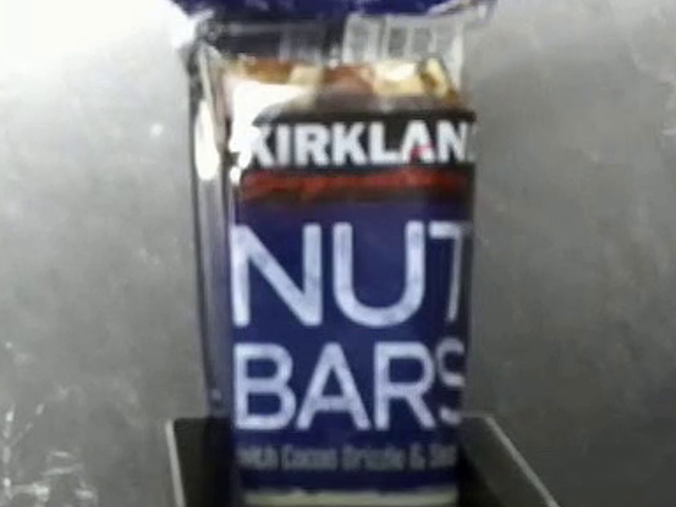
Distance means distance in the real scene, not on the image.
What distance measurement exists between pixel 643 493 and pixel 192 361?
79 millimetres

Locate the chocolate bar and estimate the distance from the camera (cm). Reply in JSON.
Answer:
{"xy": [354, 307], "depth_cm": 15.5}

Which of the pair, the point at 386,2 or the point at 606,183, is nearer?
the point at 386,2

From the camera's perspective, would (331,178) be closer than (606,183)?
Yes

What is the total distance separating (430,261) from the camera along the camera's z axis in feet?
0.509

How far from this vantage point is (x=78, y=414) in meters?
0.218

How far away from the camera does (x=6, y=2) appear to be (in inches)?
8.44

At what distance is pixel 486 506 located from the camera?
0.153 m

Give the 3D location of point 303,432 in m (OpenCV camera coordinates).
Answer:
(-0.004, 0.022, 0.156)

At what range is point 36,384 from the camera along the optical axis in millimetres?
217

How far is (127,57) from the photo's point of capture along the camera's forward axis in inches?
8.55

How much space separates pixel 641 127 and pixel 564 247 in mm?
23

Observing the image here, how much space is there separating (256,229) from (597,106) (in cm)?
9.1

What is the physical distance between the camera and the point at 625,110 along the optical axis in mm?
225

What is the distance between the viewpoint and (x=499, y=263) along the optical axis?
0.225 metres

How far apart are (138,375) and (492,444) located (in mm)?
76

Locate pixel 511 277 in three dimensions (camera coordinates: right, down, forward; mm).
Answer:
(28, 4, 225)
